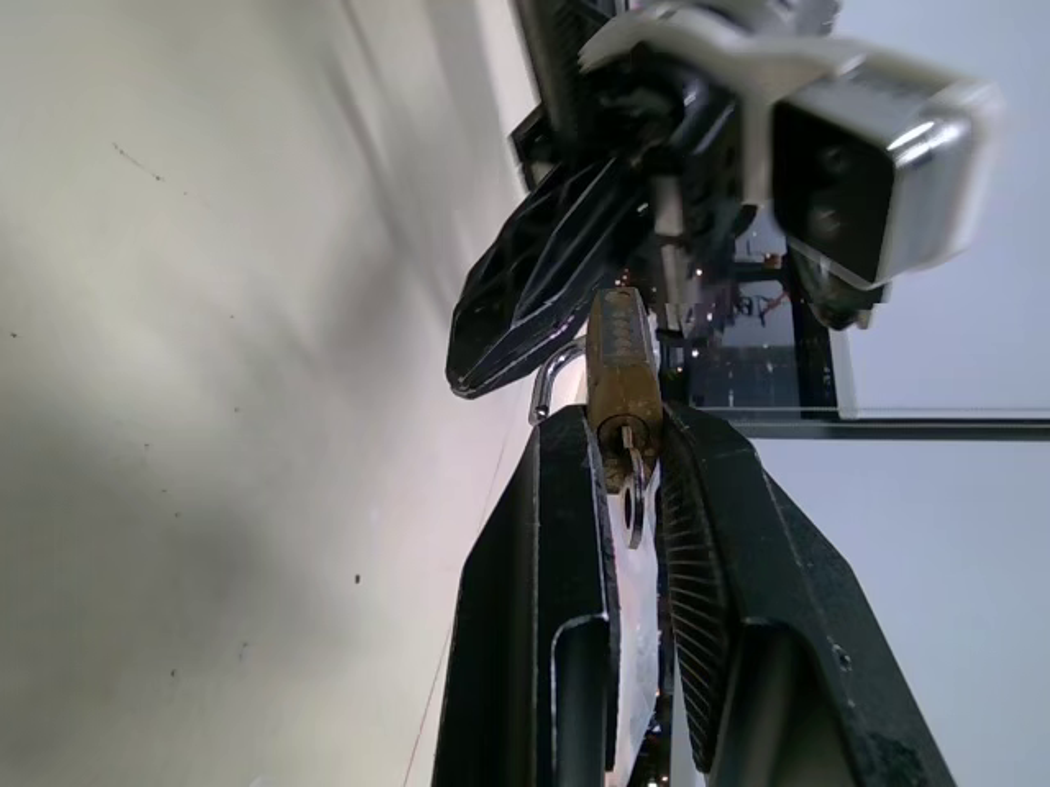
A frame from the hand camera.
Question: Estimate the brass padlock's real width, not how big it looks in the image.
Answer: I'd put it at 1.1 cm.

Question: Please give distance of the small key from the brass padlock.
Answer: Roughly 1.8 cm.

